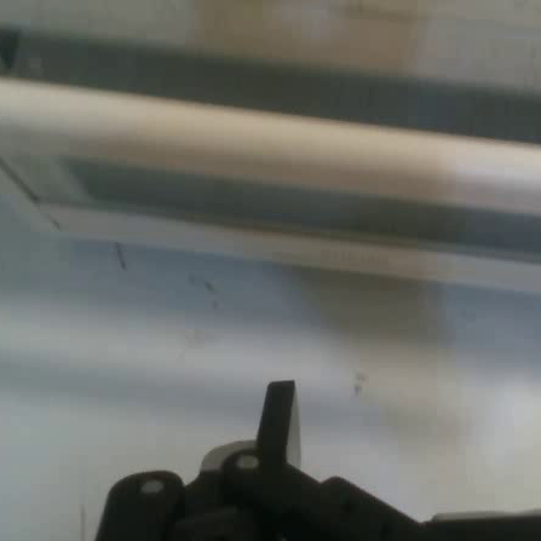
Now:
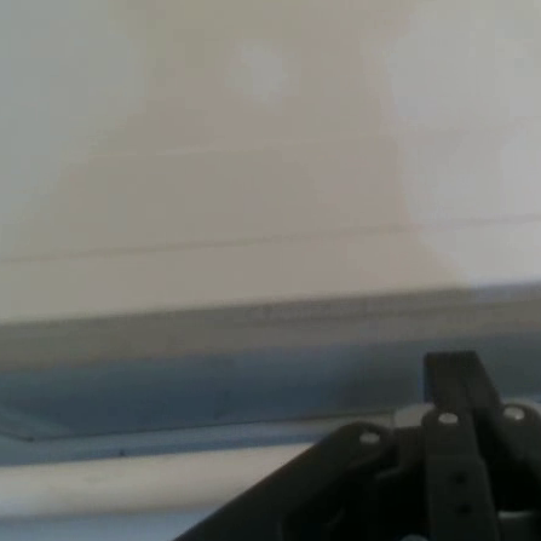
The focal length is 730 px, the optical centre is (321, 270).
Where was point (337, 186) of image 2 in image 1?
out of view
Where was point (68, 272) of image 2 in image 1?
out of view
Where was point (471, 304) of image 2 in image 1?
[513, 26]
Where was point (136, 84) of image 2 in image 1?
out of view
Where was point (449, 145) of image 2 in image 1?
out of view
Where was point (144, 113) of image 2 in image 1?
out of view
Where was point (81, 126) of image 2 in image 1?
out of view
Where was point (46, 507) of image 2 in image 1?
[77, 125]
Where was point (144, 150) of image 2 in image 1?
out of view
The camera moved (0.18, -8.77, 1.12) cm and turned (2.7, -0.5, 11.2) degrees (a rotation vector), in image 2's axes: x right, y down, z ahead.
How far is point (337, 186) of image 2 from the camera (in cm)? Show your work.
Same point in image 1: out of view, so can't triangulate
Estimated depth ≈ 22.9 cm
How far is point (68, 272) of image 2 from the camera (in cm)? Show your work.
Same point in image 1: out of view, so can't triangulate
Estimated depth ≈ 22.4 cm
